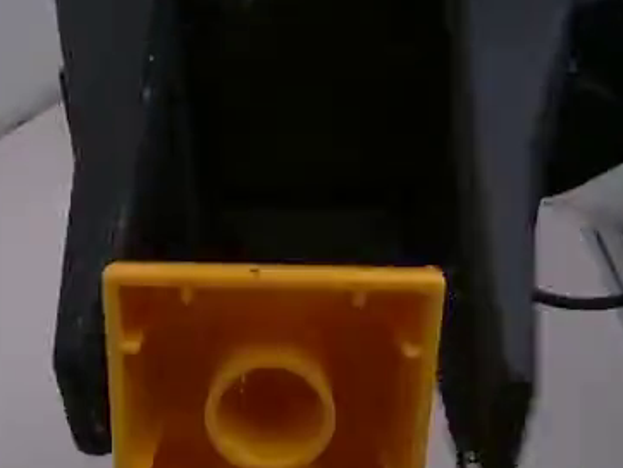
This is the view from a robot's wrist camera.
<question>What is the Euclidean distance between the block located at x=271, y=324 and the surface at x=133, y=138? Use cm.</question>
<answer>Roughly 3.8 cm.</answer>
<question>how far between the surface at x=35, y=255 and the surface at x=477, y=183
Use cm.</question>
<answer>Estimated: 51.0 cm.</answer>
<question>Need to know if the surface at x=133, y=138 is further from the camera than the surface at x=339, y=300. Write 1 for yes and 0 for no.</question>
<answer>1</answer>
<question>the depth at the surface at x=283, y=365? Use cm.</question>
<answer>I'd estimate 6.5 cm.</answer>
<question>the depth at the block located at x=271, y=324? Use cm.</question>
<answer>The block located at x=271, y=324 sits about 6.5 cm away.</answer>
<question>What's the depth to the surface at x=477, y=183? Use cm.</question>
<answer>The depth is 8.4 cm.</answer>
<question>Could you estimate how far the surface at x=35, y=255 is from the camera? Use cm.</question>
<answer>About 53.1 cm.</answer>
